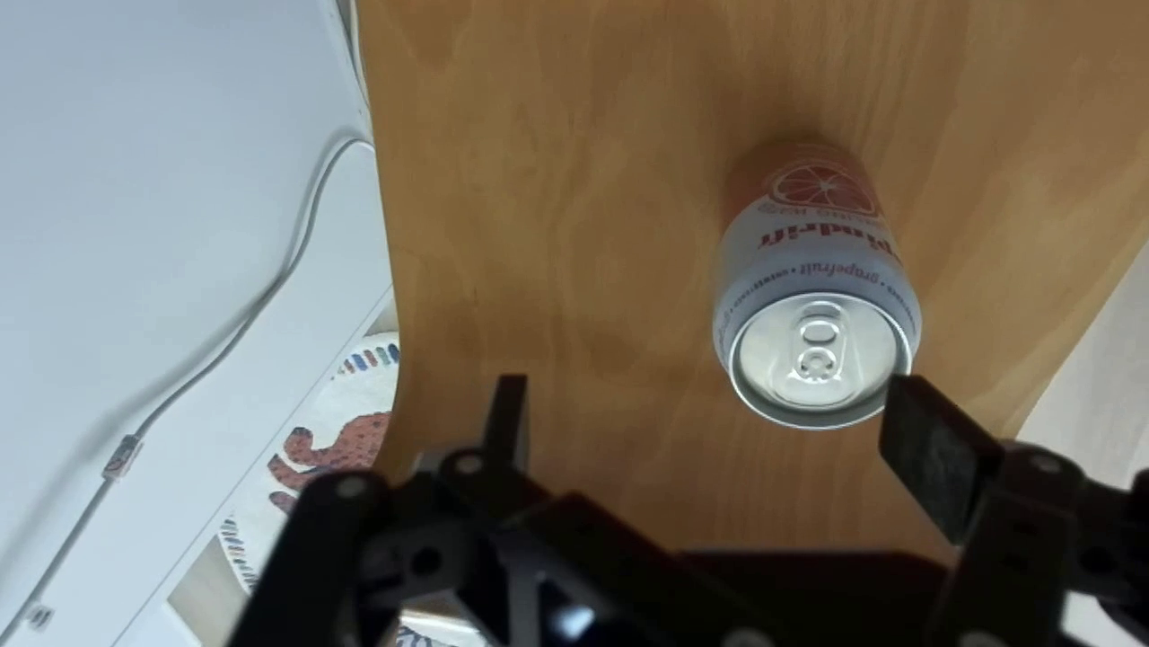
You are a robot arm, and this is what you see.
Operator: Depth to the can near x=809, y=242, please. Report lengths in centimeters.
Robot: 21.8 centimeters
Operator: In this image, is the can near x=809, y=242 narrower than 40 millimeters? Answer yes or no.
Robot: No
